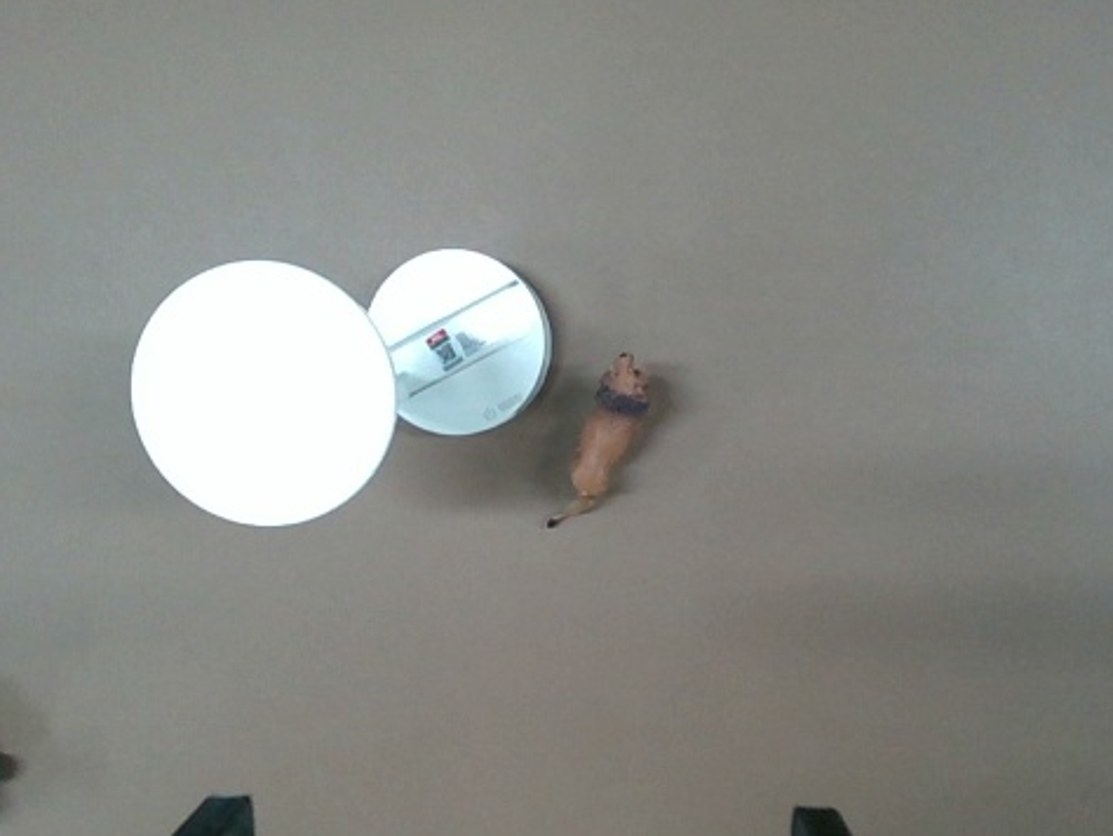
Quick check: is the white round-headed lamp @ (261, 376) more than 60 mm wide? Write 1 for yes and 0 for no.
1
In the picture, is the small reddish-brown lion statue further left or further right than the white round-headed lamp?
right
